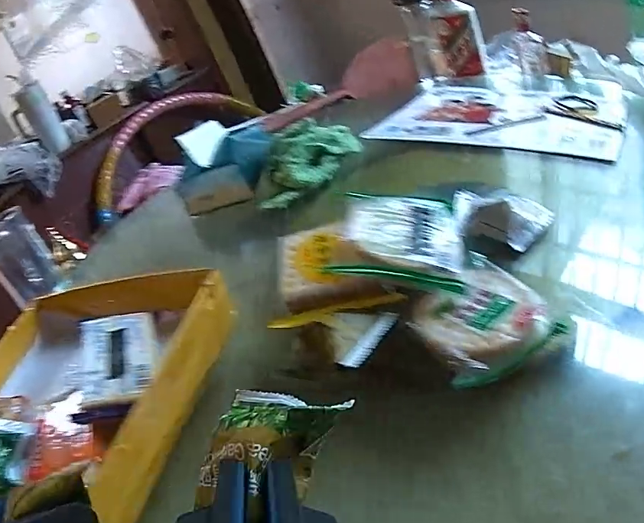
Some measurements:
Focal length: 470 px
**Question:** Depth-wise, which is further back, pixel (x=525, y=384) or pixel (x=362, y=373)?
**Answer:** pixel (x=362, y=373)

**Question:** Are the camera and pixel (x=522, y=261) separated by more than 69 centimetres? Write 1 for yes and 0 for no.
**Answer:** 0

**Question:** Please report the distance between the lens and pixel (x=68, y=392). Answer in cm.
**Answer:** 32.4

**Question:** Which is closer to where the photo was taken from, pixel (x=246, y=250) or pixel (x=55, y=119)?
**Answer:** pixel (x=246, y=250)

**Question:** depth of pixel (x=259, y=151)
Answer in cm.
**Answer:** 55.6

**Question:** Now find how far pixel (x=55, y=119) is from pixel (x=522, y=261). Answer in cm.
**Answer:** 143.1

